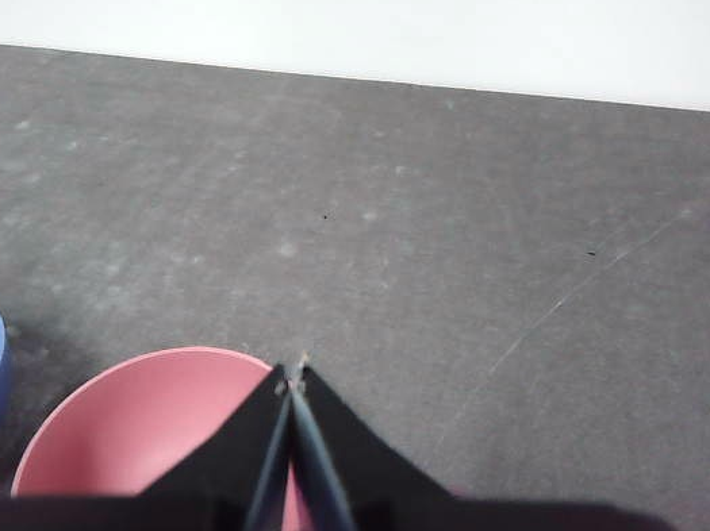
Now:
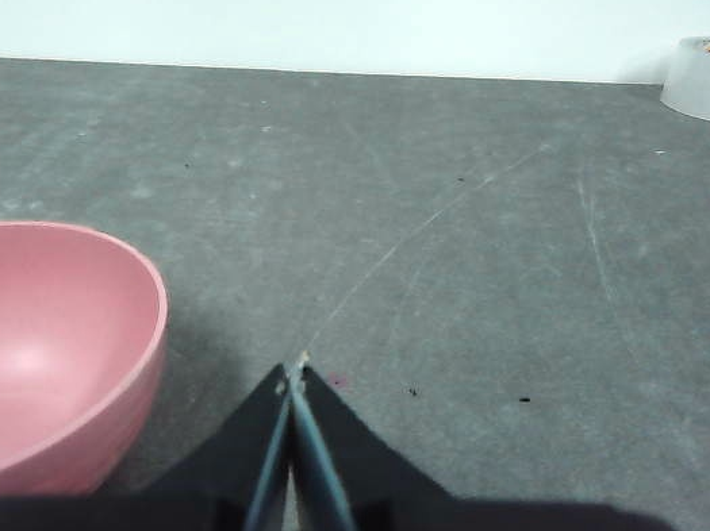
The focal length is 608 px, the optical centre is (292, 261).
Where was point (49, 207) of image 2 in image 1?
[209, 262]
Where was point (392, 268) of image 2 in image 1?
[515, 366]
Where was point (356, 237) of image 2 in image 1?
[482, 323]
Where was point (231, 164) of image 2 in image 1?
[366, 217]
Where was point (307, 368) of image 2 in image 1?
on the gripper
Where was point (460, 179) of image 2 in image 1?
[591, 253]
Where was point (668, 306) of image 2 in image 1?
out of view
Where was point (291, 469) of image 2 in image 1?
on the gripper
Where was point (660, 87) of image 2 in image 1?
out of view
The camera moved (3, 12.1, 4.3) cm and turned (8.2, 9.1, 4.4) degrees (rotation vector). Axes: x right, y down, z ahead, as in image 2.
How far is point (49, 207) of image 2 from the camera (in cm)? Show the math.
In image 1: (209, 262)
Lens distortion: small
Corrected for the turn = (209, 262) rotated by (-8.2, -9.1, -4.4) degrees = (110, 362)
Parallax in y = 362 - 207 = 155 px
Pixels from centre = 362 - 261 = 101 px
Depth = (focal length · move down - pixels from centre · move ahead) / parallax = (608 · 12.1 - 101 · 4.3) / 155 = (7356.8 - 434.3) / 155 = 6922.5 / 155 = 44.7 cm
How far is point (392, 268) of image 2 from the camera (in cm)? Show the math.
In image 1: (515, 366)
Lens distortion: small
Corrected for the turn = (515, 366) rotated by (-8.2, -9.1, -4.4) degrees = (426, 438)
Parallax in y = 438 - 268 = 170 px
Pixels from centre = 438 - 261 = 177 px
Depth = (focal length · move down - pixels from centre · move ahead) / parallax = (608 · 12.1 - 177 · 4.3) / 170 = (7356.8 - 761.1) / 170 = 6595.7 / 170 = 38.8 cm
